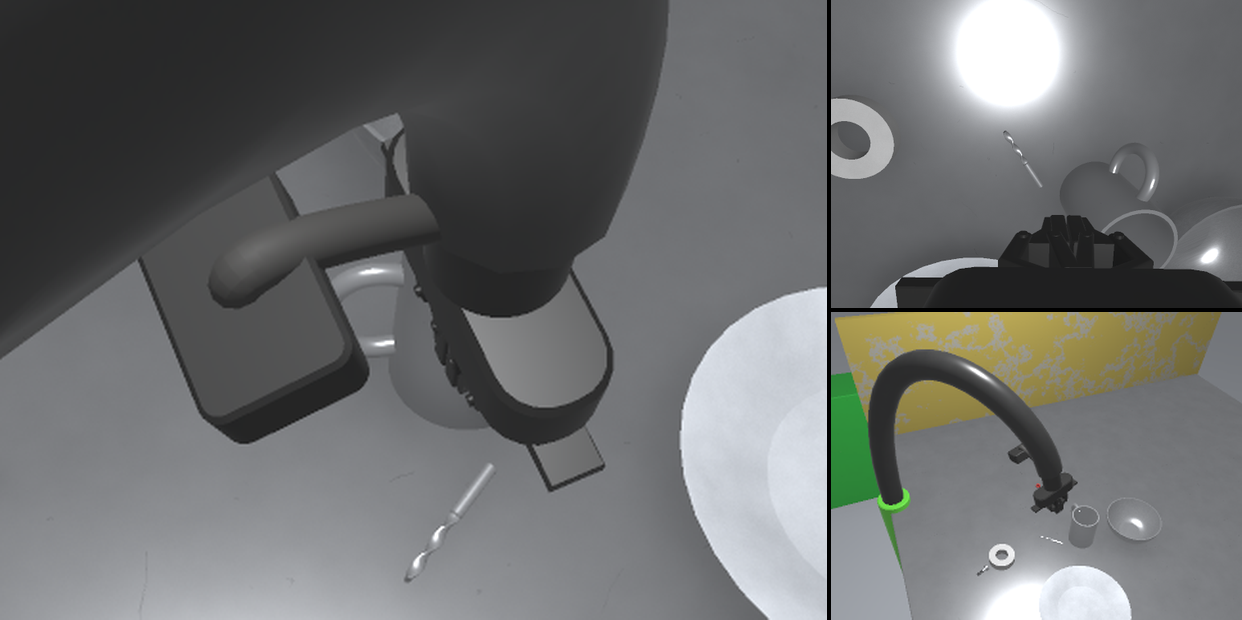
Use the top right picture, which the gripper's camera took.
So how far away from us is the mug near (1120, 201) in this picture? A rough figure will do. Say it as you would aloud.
Two hundred seven millimetres
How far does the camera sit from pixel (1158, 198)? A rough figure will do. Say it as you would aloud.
Three hundred ten millimetres
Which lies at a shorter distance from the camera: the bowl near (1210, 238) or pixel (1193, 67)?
Pixel (1193, 67)
